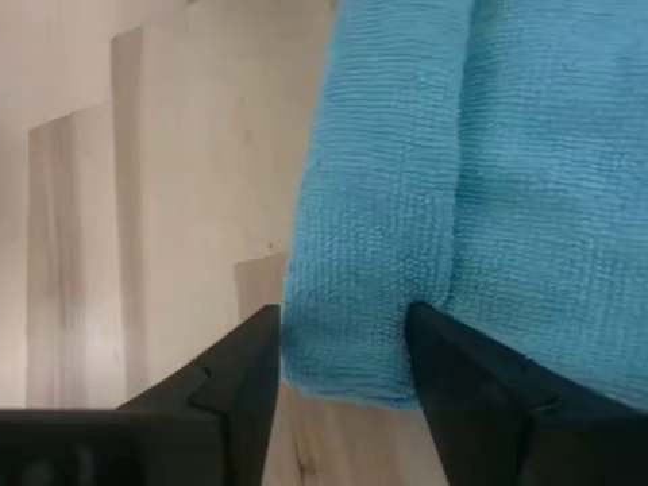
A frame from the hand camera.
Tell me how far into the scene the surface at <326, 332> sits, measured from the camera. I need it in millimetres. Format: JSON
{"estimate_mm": 107}
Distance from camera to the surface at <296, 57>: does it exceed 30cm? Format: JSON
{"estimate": false}
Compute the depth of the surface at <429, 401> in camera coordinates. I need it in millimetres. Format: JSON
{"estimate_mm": 96}
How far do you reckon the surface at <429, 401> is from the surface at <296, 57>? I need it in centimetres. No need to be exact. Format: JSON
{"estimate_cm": 10}
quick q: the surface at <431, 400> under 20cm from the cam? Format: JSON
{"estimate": true}
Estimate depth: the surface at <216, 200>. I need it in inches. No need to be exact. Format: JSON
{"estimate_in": 5}
